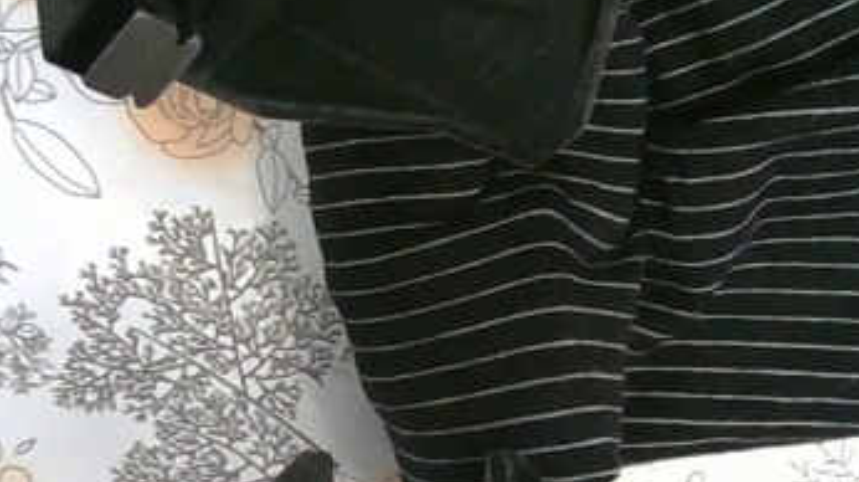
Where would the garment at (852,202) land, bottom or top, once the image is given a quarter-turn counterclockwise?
top
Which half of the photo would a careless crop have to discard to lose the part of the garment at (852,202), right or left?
right
